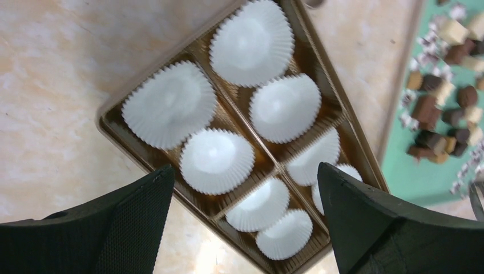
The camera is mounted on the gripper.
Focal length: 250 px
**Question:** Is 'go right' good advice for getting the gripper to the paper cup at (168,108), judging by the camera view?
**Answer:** No.

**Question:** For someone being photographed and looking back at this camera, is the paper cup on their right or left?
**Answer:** Right.

